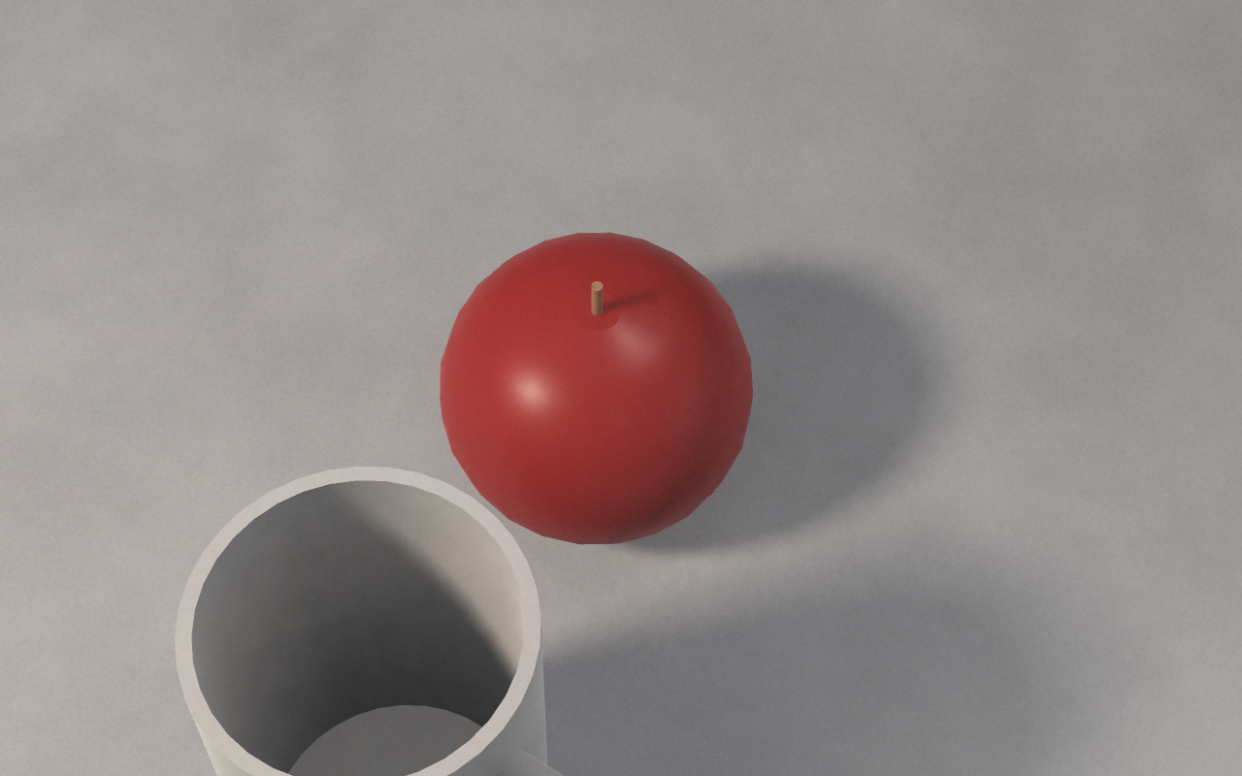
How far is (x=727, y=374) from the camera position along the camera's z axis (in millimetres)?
487

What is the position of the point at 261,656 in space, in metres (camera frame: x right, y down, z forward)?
(-0.073, 0.055, 0.439)

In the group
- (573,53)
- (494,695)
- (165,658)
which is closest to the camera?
(494,695)

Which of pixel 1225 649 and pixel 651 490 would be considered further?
pixel 1225 649

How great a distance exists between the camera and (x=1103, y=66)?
602 millimetres

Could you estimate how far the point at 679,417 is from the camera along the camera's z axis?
1.567 feet

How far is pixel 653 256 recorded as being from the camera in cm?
49.4

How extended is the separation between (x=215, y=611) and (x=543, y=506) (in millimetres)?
101

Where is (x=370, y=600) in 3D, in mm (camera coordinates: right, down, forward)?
(-52, 44, 449)

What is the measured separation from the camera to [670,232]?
57.2 cm

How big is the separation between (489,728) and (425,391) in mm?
179

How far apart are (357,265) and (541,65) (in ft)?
0.269

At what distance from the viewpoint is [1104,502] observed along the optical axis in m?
0.533

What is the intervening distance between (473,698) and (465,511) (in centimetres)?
9.6

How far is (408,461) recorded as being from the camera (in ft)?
1.758

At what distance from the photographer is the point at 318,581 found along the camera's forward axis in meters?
0.434

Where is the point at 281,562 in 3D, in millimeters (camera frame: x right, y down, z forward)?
(-66, 34, 419)

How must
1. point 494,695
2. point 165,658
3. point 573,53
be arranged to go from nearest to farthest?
1. point 494,695
2. point 165,658
3. point 573,53

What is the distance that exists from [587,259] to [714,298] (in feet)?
0.102

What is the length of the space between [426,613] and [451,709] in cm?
5.1

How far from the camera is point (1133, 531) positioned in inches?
20.83

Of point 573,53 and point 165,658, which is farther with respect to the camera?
point 573,53
